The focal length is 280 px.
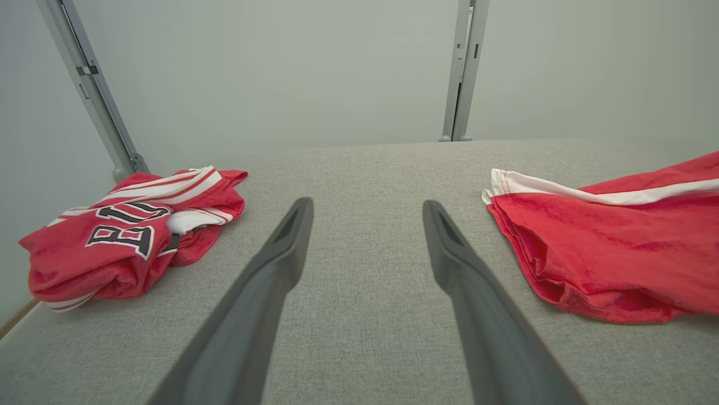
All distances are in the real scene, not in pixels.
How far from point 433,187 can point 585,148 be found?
0.32 metres

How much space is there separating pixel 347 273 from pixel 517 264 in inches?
5.99

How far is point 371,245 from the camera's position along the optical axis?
0.884ft

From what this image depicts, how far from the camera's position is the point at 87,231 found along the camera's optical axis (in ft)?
0.73

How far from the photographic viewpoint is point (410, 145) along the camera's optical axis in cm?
49.3

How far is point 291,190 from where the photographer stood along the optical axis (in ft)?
1.17

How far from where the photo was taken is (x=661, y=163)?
1.321ft

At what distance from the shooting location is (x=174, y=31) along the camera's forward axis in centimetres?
67.9

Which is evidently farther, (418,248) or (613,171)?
(613,171)

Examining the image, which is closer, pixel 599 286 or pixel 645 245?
pixel 599 286

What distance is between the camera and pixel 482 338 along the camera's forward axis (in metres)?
0.06

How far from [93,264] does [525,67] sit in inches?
38.89

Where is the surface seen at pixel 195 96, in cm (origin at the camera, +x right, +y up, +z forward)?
(-46.0, 27.8, 76.7)

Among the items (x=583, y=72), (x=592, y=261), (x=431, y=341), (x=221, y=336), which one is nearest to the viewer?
(x=221, y=336)

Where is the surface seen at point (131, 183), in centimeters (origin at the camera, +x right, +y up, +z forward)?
(-24.8, 1.2, 29.4)

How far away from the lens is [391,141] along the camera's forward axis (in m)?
0.88

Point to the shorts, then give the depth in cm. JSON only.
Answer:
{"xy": [606, 253], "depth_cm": 22.8}

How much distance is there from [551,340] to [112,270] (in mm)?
329

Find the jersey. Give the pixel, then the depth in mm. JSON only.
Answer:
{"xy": [123, 247], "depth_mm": 202}
